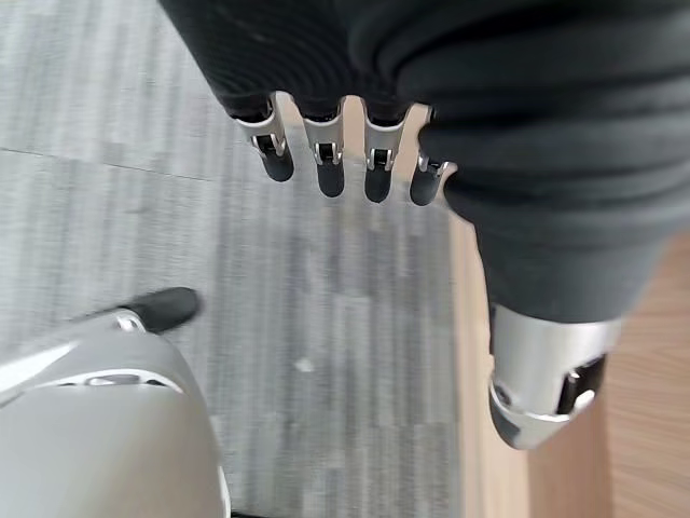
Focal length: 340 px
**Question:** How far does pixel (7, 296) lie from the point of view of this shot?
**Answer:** 48.7 centimetres

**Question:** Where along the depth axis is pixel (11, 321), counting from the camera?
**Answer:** 48.5 centimetres

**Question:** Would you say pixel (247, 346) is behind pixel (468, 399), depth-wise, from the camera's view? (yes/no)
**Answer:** No

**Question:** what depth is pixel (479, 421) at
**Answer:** 64.8 centimetres

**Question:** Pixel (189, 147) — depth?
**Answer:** 59.4 centimetres

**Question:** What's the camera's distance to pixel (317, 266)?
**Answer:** 63.9 centimetres

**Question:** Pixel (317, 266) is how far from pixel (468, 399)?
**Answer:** 40.0 centimetres

